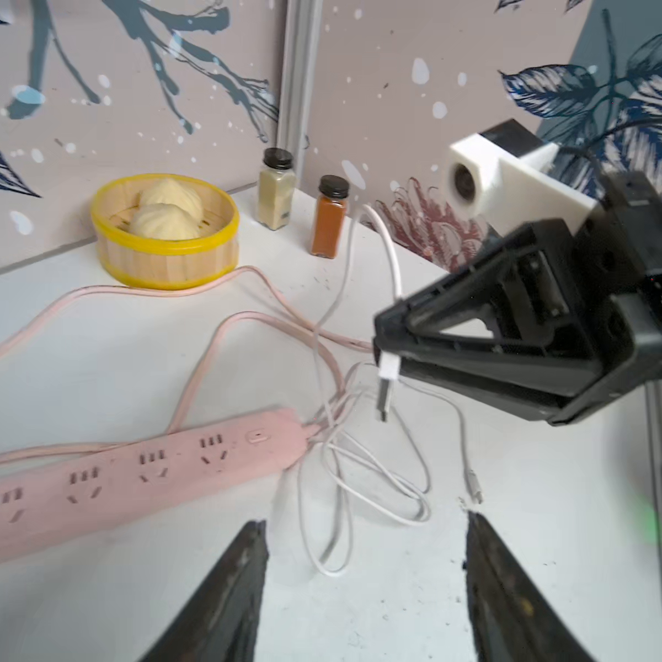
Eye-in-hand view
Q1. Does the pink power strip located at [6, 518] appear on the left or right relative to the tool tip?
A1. left

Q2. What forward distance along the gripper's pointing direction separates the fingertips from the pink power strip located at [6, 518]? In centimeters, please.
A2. 9.5

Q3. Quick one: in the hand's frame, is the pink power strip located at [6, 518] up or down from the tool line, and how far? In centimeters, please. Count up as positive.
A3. -12.1

